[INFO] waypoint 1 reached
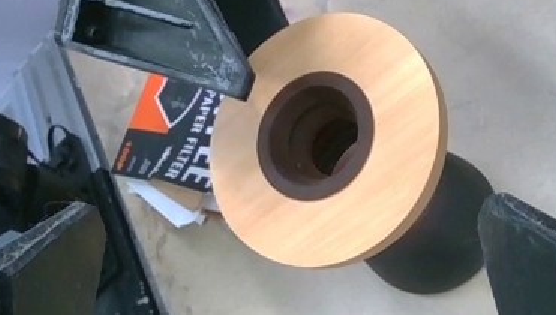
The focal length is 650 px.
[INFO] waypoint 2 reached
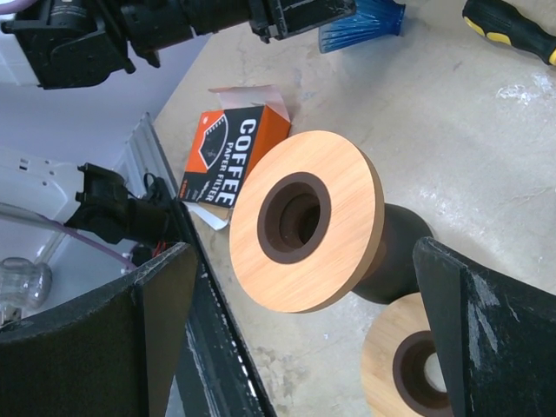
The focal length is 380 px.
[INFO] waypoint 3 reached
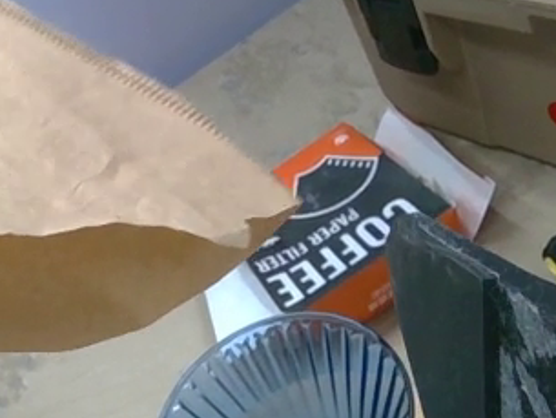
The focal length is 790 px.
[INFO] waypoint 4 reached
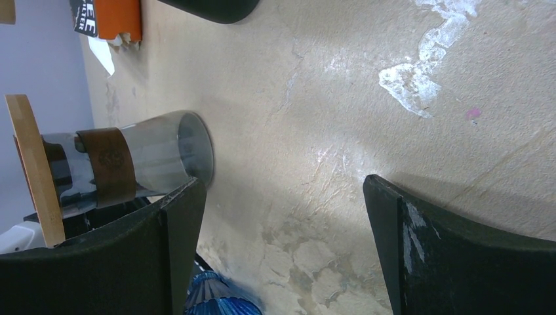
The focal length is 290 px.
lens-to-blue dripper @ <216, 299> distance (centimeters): 30.4
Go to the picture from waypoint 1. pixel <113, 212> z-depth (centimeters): 60.1
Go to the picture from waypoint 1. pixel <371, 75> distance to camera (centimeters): 29.1
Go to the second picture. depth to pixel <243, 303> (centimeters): 46.0
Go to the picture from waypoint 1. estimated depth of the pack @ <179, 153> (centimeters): 50.4
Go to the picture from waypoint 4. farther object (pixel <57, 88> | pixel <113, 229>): pixel <57, 88>
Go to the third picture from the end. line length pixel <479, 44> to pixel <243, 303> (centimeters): 37.4
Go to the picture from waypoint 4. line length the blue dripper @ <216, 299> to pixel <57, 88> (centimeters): 64.0
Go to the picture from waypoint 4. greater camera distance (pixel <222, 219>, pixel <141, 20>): pixel <141, 20>
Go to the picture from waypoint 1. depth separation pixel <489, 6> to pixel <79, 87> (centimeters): 28.3
